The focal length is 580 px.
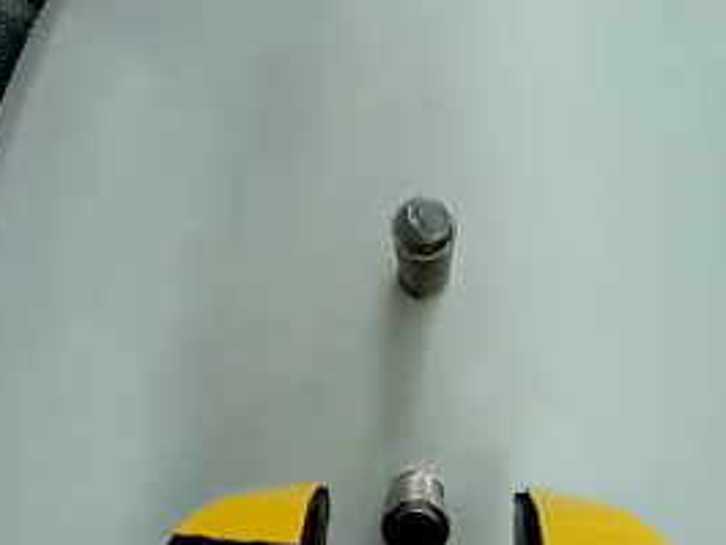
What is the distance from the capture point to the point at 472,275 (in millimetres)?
189

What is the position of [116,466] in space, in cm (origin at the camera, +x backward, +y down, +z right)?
(-18.4, 6.9, -8.7)

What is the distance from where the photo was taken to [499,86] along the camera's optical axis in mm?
203

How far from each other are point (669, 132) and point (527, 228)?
0.071 metres

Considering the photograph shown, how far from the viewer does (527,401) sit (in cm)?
17.8

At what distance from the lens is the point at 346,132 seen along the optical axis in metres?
0.204

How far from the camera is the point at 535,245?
0.620 feet

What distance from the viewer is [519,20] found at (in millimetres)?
210

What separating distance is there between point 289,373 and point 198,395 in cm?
3.2

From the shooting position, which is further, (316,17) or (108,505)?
(316,17)

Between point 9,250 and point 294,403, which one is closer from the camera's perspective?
point 294,403

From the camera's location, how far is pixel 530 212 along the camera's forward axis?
0.192 meters

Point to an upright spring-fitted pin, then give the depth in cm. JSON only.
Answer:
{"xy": [415, 518], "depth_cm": 11.8}

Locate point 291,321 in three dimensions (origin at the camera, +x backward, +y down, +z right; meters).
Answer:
(-0.190, 0.016, -0.023)

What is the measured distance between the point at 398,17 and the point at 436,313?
0.386 ft

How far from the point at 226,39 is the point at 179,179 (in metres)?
0.062

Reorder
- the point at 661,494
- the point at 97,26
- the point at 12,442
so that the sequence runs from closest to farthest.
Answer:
the point at 661,494 → the point at 12,442 → the point at 97,26

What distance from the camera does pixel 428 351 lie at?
184 mm
